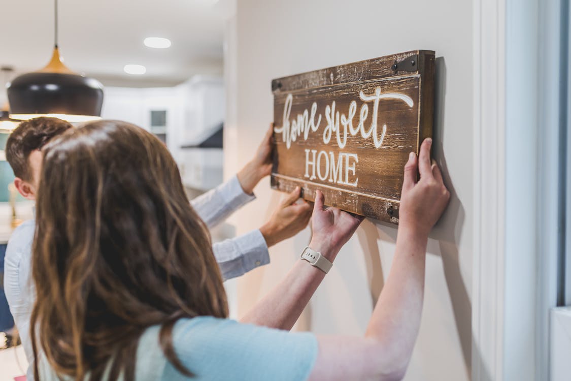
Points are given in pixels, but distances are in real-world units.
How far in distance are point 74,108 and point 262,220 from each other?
0.67 m

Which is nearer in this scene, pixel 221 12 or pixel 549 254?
pixel 549 254

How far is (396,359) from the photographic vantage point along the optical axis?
1.99 ft

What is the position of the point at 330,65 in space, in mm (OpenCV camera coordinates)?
(100, -279, 1085)

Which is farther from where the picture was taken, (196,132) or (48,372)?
(196,132)

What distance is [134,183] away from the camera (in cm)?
60

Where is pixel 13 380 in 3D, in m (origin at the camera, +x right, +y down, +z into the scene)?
(-0.78, 0.55, 1.40)

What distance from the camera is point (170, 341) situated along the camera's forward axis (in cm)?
55

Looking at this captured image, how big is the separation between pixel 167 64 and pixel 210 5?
212cm

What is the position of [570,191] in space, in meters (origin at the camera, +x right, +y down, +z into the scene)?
(0.39, 0.00, 0.67)

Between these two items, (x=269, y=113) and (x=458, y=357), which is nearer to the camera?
(x=458, y=357)

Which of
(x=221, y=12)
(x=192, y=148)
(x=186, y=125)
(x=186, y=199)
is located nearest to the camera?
(x=186, y=199)

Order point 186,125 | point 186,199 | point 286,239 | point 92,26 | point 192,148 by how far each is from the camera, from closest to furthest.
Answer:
point 186,199
point 286,239
point 92,26
point 192,148
point 186,125

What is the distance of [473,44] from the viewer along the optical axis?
0.69 metres

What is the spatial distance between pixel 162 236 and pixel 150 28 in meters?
2.82

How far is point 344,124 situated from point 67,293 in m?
0.58

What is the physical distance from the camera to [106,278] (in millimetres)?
585

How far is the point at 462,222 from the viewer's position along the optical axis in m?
0.73

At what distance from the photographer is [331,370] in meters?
0.58

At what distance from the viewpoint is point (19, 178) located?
128 cm

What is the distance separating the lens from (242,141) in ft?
5.43

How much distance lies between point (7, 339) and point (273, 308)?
132 centimetres

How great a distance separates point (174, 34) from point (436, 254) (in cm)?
294
